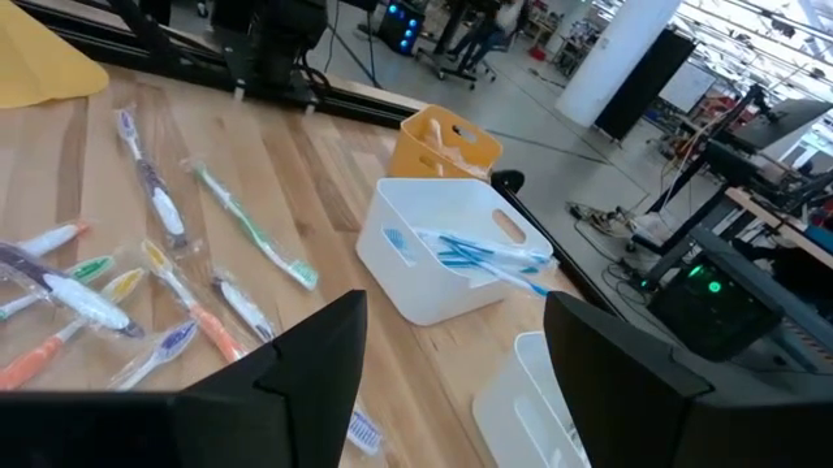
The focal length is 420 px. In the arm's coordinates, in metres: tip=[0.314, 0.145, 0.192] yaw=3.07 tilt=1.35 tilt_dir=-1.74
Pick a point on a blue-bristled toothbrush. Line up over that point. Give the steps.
Blue-bristled toothbrush: pixel (158, 193)
Going straight down, the gripper lands: below the picture
Error right in the picture ≈ -0.177 m
Error up in the picture ≈ 0.248 m
Picture right, in the arm's axes = (cos(yaw), sin(yaw)) = (cos(3.07), sin(3.07)) = (-0.997, 0.072)
Picture up, in the arm's axes = (-sin(yaw), cos(yaw)) = (-0.072, -0.997)
Move = error right × picture right + error up × picture up = -0.177 × (-0.997, 0.072) + 0.248 × (-0.072, -0.997) = (0.159, -0.260) m
Target = tip + move = (0.314, 0.145) + (0.159, -0.260) = (0.473, -0.115) m
Length of the move = √(0.159² + (-0.260)²) = 0.305 m
Lined up already (within 0.02 m)? 0.305 ≥ 0.02, so no
